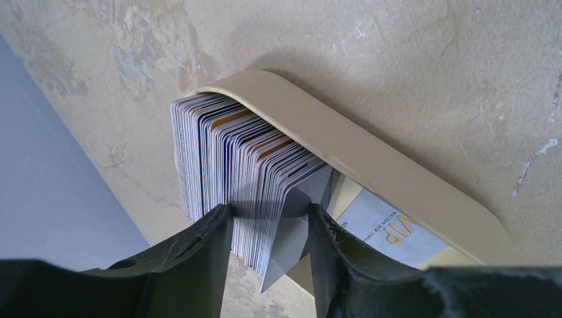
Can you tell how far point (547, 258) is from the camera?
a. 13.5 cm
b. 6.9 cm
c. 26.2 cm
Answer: a
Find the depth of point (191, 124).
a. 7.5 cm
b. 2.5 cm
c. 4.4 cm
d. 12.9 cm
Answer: d
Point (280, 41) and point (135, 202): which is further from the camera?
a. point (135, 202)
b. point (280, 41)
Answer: a
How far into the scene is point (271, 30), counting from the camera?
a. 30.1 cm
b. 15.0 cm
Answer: b
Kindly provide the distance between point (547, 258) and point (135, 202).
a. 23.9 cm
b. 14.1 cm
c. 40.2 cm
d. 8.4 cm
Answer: c
